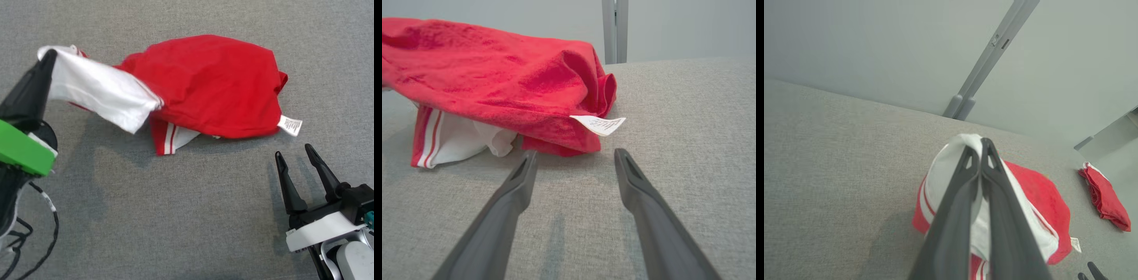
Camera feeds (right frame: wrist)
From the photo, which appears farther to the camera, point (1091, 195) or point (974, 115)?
point (974, 115)

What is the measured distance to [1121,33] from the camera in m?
0.591

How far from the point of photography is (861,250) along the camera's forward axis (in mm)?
228

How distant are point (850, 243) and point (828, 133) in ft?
0.526

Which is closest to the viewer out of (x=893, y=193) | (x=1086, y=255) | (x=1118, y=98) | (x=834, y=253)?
(x=834, y=253)

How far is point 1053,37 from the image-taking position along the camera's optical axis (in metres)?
0.592

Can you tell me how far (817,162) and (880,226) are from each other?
0.389 feet

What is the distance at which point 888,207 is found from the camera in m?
0.266

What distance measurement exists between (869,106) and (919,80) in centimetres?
33.5

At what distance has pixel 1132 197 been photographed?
156.0 centimetres

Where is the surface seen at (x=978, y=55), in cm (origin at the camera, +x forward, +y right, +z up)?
(61.6, 9.0, 28.5)

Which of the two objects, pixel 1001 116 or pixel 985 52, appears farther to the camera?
pixel 1001 116

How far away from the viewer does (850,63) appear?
1.939 feet

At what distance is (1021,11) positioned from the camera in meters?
0.517

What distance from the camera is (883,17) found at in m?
0.498

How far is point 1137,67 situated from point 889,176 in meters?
1.098

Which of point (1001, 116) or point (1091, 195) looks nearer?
point (1091, 195)

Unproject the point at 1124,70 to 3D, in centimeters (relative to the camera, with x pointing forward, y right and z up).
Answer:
(73.2, 77.7, 31.6)

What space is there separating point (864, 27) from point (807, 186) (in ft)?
1.475

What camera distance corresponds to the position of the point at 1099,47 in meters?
0.635

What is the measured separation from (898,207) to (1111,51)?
91.6 cm

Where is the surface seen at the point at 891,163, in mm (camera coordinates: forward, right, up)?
(308, -91, -36)

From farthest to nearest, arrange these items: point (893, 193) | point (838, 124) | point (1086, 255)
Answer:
point (1086, 255)
point (838, 124)
point (893, 193)
